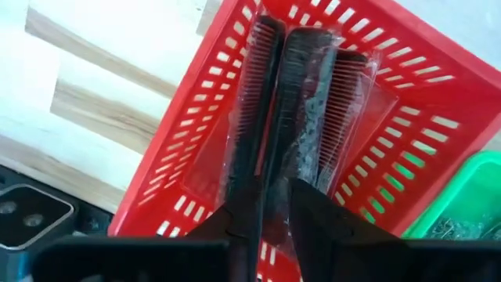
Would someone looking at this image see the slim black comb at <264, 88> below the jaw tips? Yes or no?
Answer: No
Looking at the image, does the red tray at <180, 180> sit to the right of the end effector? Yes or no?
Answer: No
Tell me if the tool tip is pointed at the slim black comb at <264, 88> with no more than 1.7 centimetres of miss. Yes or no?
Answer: No
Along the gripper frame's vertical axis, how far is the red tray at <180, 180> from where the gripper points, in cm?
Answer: Down: 2.8 centimetres
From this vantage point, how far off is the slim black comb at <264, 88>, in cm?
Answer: 12.5 centimetres
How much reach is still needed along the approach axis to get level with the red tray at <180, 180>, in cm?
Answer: 5.4 centimetres
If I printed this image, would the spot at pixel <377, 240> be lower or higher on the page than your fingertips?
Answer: Lower
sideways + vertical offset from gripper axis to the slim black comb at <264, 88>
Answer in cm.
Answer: Left: 0.4 centimetres; up: 3.7 centimetres
